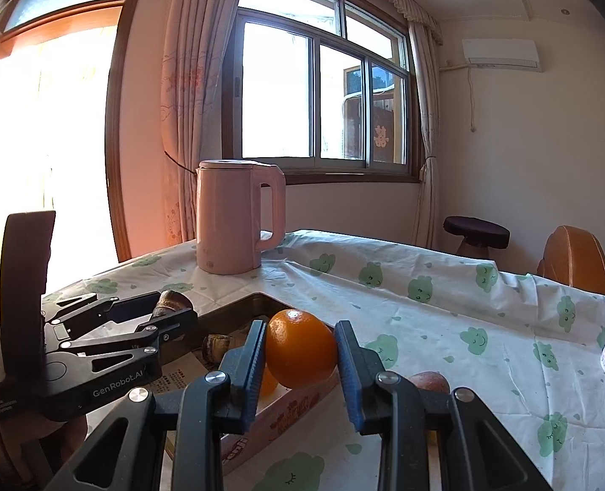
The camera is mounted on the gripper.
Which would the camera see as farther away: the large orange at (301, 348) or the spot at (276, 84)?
The spot at (276, 84)
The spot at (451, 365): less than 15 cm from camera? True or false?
False
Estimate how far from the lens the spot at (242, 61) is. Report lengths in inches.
About 41.6 in
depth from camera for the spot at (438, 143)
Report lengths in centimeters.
About 208.7 cm
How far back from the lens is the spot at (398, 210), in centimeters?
About 208.7 cm
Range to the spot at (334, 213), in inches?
About 65.0 in
